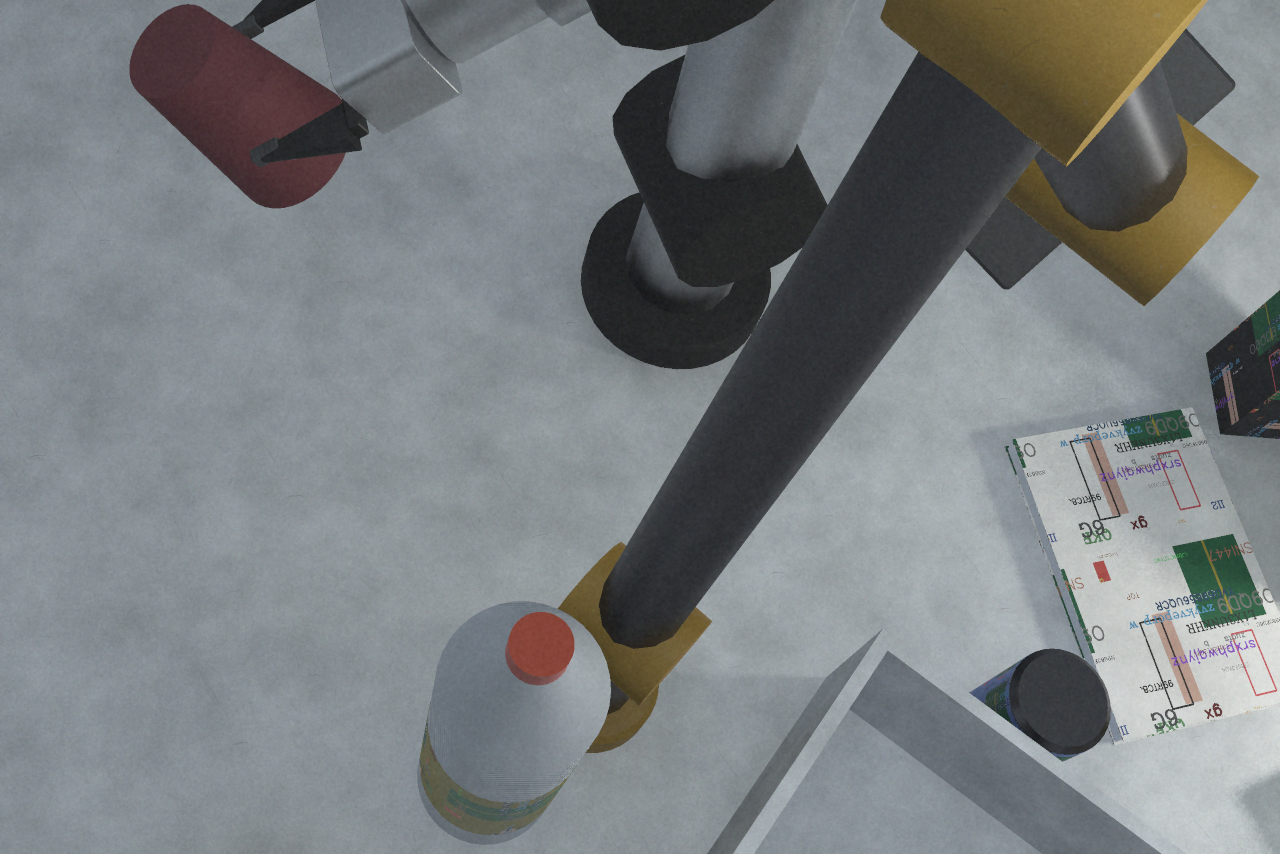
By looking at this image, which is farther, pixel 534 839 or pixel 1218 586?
pixel 1218 586

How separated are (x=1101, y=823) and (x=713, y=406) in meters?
0.442

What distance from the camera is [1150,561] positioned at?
3.499 ft

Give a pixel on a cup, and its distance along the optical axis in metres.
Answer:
(232,101), 0.673 metres

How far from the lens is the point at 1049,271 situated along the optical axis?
1.174 metres

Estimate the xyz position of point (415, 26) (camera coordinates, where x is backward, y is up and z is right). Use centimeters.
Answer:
(-65.4, 18.0, -10.1)

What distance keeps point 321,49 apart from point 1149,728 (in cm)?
79.5

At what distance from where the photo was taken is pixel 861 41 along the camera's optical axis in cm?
123.7

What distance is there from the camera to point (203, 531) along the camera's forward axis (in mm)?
967

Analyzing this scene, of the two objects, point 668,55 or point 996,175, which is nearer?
point 996,175

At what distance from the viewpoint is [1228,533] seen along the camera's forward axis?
1.088 metres

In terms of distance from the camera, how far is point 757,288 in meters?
1.078

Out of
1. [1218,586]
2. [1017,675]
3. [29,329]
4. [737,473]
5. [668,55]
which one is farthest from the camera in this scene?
[668,55]

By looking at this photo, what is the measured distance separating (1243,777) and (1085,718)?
0.214 metres

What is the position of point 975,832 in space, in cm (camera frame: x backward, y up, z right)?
(-97.3, -27.1, 22.4)

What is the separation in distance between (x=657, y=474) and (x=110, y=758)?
1.329 ft

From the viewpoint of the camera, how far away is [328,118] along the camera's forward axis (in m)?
0.672

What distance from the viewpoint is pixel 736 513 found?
25.48 inches
